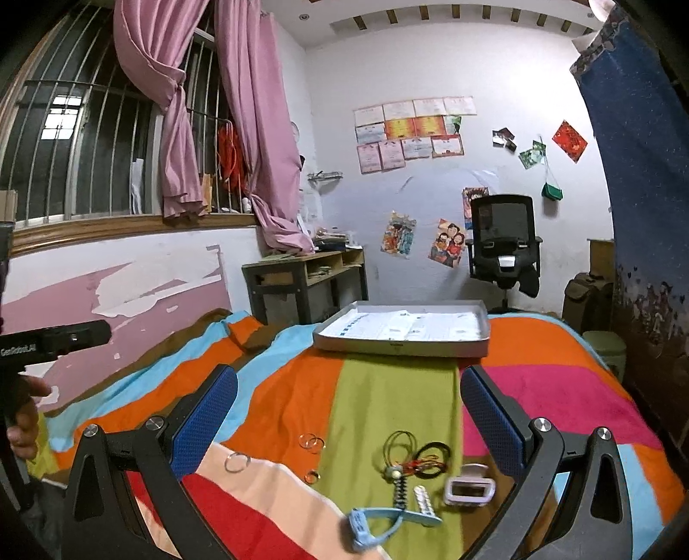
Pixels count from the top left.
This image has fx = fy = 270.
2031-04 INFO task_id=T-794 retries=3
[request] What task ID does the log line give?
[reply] The log line gives the task ID T-794.
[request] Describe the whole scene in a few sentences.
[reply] A bed with a brightly striped cover fills the foreground, holding a shallow tray and a scatter of small items such as rings, cords and a light blue strap. Behind it are a black office chair, a small desk and a white wall with papers and pictures stuck to it. Pink curtains hang at a barred window on the left, and two dark gripper fingers with blue pads reach in from the bottom.
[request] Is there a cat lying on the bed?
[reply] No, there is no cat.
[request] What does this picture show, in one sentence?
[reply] It shows a robot-style gripper over a colorful striped bed cover with small accessories and a shallow tray on it, in a room with pink curtains and a black office chair.
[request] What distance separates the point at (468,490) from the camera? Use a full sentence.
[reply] In camera coordinates, the point at (468,490) has a depth of 0.23 meters.
